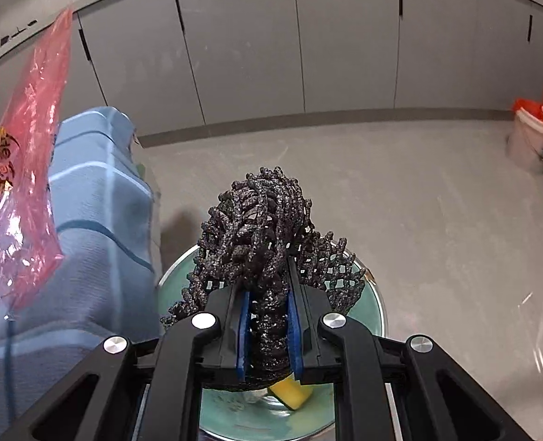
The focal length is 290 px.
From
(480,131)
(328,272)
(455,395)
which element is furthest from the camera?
(480,131)

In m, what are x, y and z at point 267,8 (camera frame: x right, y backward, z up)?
(-0.011, -0.810, 0.745)

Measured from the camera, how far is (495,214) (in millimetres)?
757

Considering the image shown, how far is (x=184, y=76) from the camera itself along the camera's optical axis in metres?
0.992

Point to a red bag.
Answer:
(531, 109)

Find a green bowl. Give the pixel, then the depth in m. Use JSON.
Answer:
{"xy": [372, 317], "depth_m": 0.233}

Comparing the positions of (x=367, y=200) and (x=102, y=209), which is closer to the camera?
(x=102, y=209)

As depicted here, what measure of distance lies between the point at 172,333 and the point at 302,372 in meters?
0.036

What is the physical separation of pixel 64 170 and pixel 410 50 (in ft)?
3.974

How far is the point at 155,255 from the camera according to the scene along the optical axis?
30.6 centimetres

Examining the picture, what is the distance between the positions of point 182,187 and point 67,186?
0.801m

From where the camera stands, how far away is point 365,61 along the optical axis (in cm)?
96.0

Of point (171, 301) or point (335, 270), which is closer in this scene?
point (335, 270)

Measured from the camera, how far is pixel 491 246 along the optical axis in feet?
2.247

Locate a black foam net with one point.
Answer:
[263,216]

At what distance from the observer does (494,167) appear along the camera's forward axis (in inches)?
35.85

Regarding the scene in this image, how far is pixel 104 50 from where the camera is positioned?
0.857m

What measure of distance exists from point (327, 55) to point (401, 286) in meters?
0.851

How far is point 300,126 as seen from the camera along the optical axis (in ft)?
3.913

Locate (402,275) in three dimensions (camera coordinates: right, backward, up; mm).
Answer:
(341, -685, -149)
